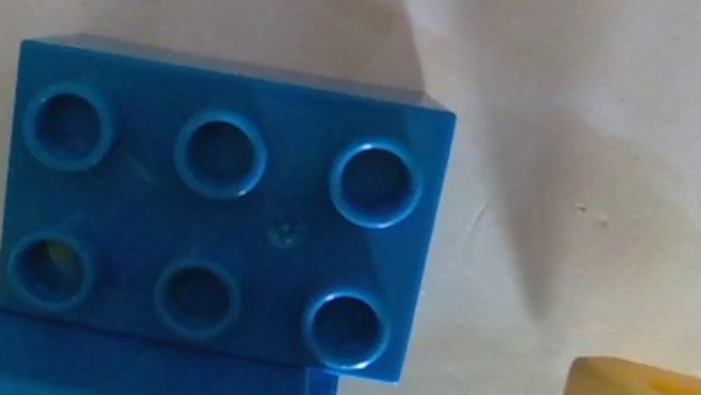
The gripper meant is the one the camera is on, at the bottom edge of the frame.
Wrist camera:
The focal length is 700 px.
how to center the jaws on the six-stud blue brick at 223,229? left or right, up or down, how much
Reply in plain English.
0 centimeters to the left and 3 centimeters up to line up with the six-stud blue brick at 223,229.
